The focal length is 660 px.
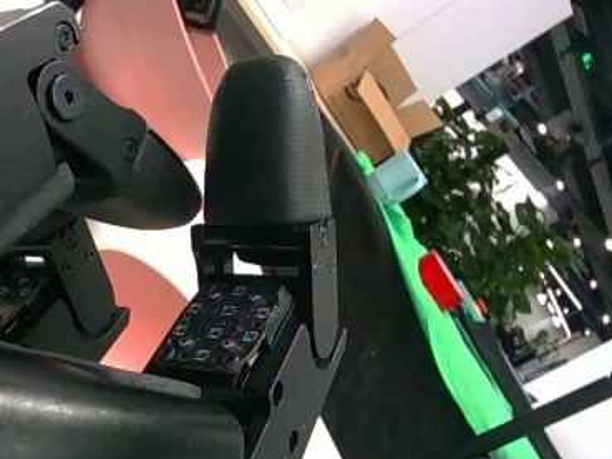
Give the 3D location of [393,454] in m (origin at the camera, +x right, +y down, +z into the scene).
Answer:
(0.120, 0.311, 0.893)

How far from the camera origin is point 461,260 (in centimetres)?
407.2

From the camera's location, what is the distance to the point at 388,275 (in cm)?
103.1

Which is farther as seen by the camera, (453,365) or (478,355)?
(478,355)

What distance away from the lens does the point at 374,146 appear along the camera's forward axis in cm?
234.4

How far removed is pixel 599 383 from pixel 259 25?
1579mm

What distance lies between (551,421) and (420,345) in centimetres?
22.7

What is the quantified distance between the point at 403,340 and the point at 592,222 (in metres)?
4.53

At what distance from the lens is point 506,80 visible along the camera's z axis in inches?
186.56

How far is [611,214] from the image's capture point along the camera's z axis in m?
4.99

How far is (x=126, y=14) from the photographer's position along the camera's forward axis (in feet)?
1.01

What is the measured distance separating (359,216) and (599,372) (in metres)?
1.07

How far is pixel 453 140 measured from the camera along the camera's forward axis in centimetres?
409.3

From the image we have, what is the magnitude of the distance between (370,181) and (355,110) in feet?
3.74

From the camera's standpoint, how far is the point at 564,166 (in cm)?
494.3

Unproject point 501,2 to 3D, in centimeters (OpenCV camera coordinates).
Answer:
(72.9, -84.9, 256.0)

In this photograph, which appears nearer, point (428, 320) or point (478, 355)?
point (428, 320)

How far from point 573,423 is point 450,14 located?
4.992 ft

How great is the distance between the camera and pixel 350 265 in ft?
3.51

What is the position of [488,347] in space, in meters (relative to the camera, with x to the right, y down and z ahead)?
(0.363, 0.237, 1.325)
